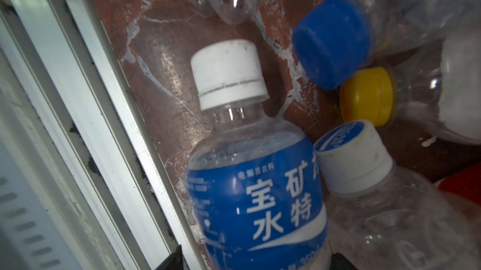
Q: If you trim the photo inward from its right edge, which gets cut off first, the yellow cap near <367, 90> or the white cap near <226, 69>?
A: The yellow cap
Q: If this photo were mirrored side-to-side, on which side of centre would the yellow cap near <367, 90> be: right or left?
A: Left
